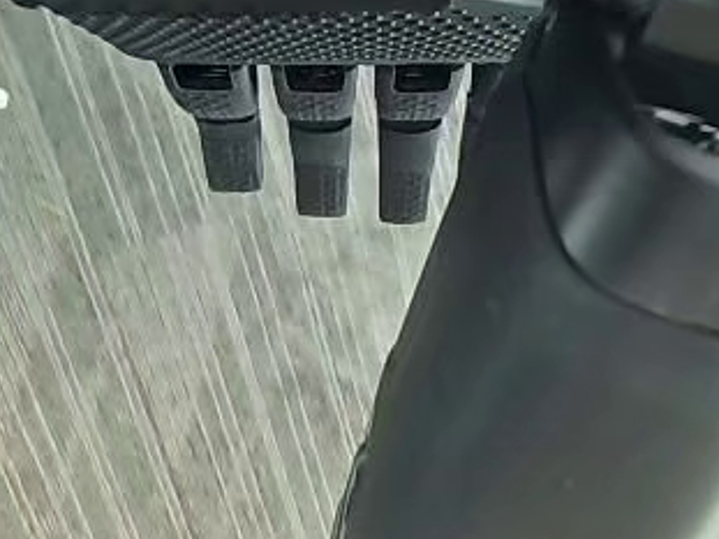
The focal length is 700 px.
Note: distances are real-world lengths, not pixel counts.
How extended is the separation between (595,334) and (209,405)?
717mm

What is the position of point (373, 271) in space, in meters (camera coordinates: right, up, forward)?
(0.015, 0.000, 0.795)

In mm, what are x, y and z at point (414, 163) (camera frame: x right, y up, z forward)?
(13, 25, 162)

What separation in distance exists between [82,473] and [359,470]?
2.246 feet

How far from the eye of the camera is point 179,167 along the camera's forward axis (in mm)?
658

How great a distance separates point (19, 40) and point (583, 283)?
0.624 m

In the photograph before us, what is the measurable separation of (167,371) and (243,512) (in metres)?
0.194

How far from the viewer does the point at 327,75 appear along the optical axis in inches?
5.22

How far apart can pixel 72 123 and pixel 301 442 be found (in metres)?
0.421

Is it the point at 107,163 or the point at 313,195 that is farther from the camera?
the point at 107,163

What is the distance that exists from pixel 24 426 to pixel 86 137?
0.271 metres

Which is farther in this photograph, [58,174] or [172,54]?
[58,174]

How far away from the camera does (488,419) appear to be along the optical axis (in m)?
0.072

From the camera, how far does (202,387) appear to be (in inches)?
28.91

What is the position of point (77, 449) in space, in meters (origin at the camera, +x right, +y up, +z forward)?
(-0.268, -0.168, 0.693)

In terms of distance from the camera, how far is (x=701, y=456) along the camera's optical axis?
6.7cm

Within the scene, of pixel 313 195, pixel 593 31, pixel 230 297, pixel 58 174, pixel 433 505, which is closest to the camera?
pixel 593 31

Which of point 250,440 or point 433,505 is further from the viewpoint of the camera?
point 250,440

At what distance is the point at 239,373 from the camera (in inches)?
29.49

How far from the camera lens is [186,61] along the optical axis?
0.349 feet

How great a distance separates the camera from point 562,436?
2.72 inches

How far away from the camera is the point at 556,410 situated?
0.068 m

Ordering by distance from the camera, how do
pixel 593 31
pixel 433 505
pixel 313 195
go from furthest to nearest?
pixel 313 195 > pixel 433 505 > pixel 593 31
